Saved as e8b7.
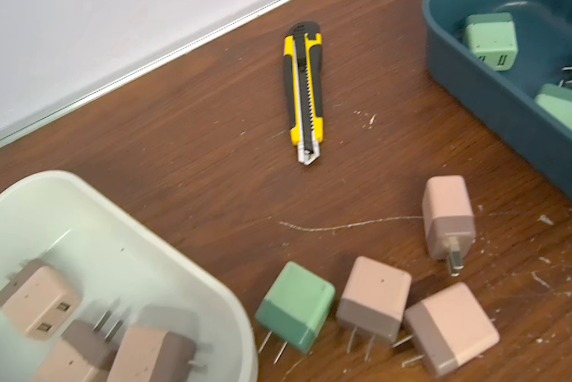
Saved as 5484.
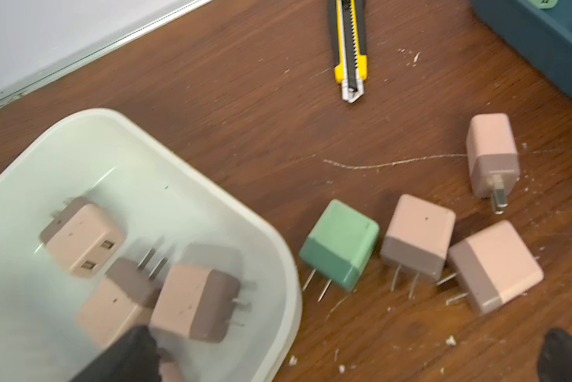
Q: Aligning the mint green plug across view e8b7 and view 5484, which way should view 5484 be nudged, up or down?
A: Down
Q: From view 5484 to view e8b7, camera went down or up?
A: Up
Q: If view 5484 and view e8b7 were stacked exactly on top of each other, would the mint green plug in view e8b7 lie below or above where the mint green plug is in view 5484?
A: Below
